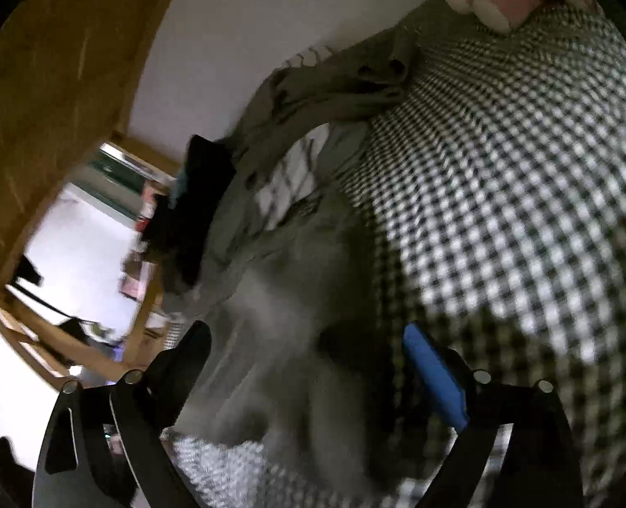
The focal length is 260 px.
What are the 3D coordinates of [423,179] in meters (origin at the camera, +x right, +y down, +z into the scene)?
(0.110, -0.074, 0.228)

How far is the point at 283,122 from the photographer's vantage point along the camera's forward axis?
43.6 centimetres

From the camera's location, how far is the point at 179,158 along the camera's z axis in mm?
1294

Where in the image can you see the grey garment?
[284, 340]

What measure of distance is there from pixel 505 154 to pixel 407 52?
13.65 inches

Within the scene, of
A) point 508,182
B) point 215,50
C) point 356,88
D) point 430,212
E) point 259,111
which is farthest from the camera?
point 215,50

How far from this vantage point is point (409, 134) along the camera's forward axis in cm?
28.5

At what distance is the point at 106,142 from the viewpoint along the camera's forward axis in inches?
41.99

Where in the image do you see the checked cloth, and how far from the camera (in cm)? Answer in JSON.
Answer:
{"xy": [516, 195], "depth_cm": 13.2}

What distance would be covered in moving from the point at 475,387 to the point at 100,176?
110.04 inches

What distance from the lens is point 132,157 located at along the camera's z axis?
120.5 centimetres

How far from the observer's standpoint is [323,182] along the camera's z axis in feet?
1.38

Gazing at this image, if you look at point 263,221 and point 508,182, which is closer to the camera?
point 508,182

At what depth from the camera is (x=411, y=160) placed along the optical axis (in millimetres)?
259

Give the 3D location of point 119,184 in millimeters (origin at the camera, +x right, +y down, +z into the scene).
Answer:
(-1819, -652, 1810)

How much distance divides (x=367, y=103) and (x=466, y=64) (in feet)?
0.62

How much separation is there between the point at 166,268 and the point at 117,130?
1.14 meters

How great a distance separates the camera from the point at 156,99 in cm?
97.4

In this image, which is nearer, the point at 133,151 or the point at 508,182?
the point at 508,182
